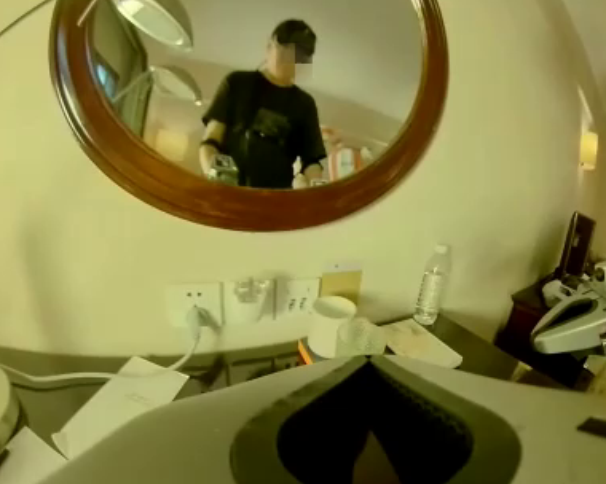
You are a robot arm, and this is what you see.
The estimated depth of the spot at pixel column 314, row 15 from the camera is 34.6 cm.
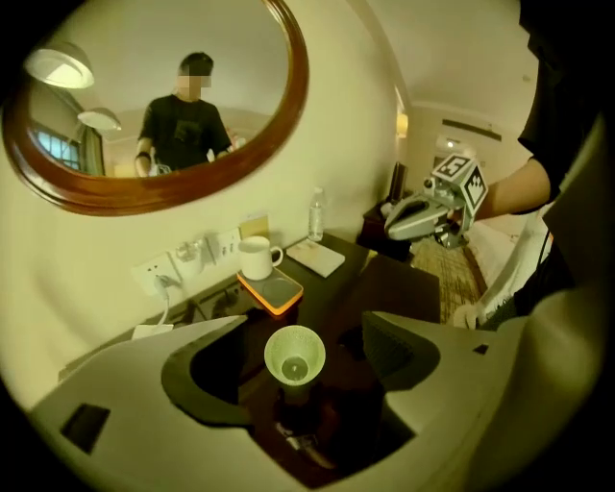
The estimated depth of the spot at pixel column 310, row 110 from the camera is 41.7 cm.
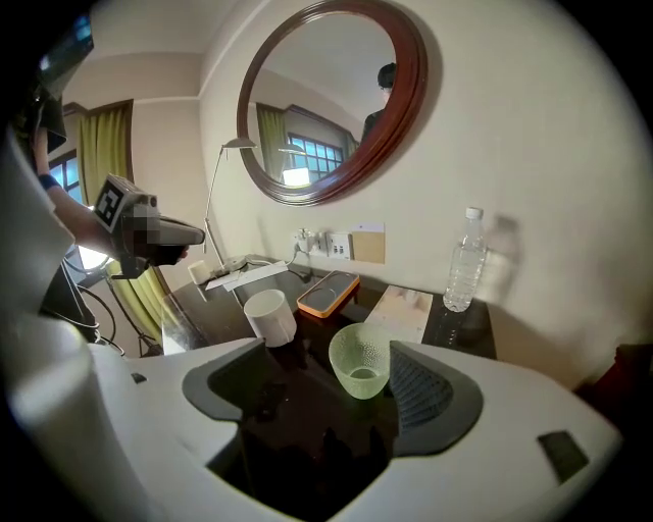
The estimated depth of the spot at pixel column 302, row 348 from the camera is 27.7 cm.
